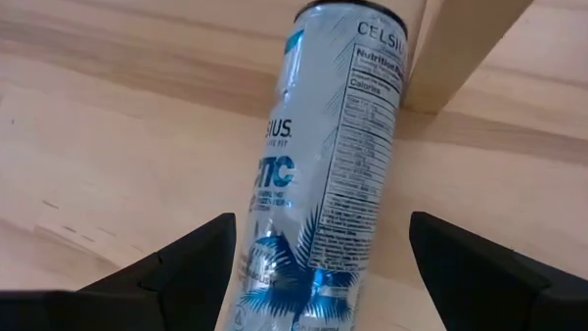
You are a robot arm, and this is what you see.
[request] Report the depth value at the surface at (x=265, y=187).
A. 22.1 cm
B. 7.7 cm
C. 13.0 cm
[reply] C
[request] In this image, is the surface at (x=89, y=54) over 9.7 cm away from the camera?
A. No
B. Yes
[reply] B
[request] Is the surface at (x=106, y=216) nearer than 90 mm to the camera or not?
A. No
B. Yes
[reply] A
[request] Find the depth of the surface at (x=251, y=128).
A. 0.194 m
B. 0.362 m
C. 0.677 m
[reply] A
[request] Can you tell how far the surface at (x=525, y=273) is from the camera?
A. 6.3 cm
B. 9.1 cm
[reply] A
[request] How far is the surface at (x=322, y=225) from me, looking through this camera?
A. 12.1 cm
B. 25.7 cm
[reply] A
